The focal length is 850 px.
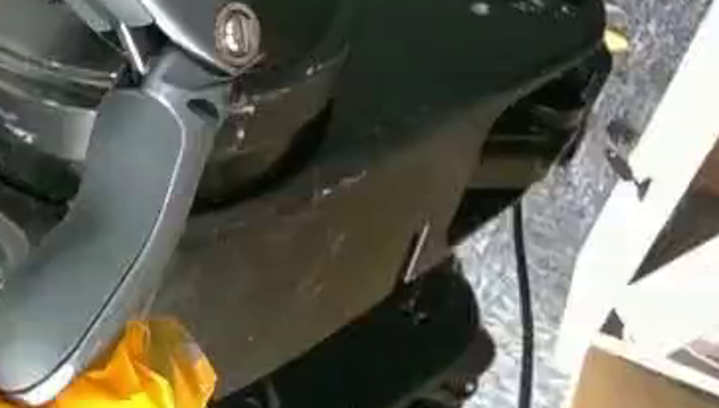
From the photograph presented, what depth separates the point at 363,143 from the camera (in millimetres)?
240

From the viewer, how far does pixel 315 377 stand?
0.388 meters

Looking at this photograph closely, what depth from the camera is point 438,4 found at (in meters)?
0.296

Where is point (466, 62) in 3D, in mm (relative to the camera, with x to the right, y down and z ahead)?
(33, -45, 277)

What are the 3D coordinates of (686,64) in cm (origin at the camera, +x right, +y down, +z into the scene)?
(25.1, -11.1, 70.6)

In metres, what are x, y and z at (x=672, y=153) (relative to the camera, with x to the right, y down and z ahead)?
(0.223, -0.038, 0.662)

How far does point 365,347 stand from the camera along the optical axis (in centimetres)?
40.7

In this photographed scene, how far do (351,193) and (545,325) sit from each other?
75.9 cm

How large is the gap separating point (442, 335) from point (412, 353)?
22 mm

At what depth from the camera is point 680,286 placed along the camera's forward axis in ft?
2.266

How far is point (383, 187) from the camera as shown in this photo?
0.254 meters

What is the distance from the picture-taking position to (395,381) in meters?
0.406

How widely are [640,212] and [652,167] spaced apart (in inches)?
1.44

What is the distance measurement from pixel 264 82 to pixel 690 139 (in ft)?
1.695

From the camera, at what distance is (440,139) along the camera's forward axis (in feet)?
0.856

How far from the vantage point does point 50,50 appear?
0.177m
